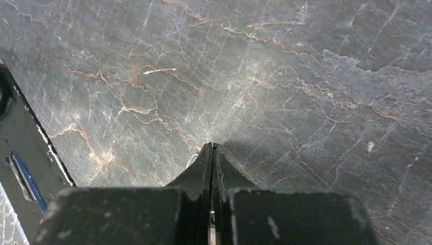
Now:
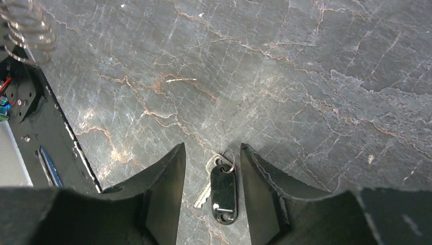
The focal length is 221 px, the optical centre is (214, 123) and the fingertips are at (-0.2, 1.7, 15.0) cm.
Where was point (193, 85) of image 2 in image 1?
[173, 76]
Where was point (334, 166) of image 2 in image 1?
[331, 156]
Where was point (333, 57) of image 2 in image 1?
[325, 36]
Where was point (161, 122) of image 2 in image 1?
[141, 119]
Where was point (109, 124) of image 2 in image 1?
[85, 124]
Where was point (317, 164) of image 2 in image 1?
[312, 155]
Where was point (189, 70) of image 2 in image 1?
[168, 60]
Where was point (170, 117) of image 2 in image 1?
[150, 112]
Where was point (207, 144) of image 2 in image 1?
[191, 139]
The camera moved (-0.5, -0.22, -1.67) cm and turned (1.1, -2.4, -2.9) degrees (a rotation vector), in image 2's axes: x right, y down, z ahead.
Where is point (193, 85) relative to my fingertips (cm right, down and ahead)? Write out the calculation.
In image 1: (173, 76)
Lens distortion: small
Corrected for the turn = (173, 76) rotated by (-1.1, 2.4, 2.9) degrees = (185, 79)
Shift in x = 185 − 193 = -8 px, too small to triangulate
Estimated depth ≈ 19.4 cm
Right of the camera = (x − centre x) × depth ÷ focal length = (193 − 214) × 19.4 ÷ 221 = -1.8 cm
Down from the camera = (y − centre y) × depth ÷ focal length = (85 − 123) × 19.4 ÷ 221 = -3.3 cm
Offset = (right, down, depth) − fingertips = (-1.8, -3.3, 19.4) − (-0.2, 1.7, 15.0) = (-1.6, -5.0, 4.4) cm
Between the fingers? no
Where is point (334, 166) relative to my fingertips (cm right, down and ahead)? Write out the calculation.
In image 1: (331, 156)
Lens distortion: small
Corrected for the turn = (331, 156) rotated by (-1.1, 2.4, 2.9) degrees = (342, 167)
Shift in x = 342 − 334 = 8 px, too small to triangulate
Estimated depth ≈ 14.2 cm
Right of the camera = (x − centre x) × depth ÷ focal length = (334 − 214) × 14.2 ÷ 221 = 7.7 cm
Down from the camera = (y − centre y) × depth ÷ focal length = (166 − 123) × 14.2 ÷ 221 = 2.8 cm
Offset = (right, down, depth) − fingertips = (7.7, 2.8, 14.2) − (-0.2, 1.7, 15.0) = (7.9, 1.1, -0.8) cm
Between the fingers? no
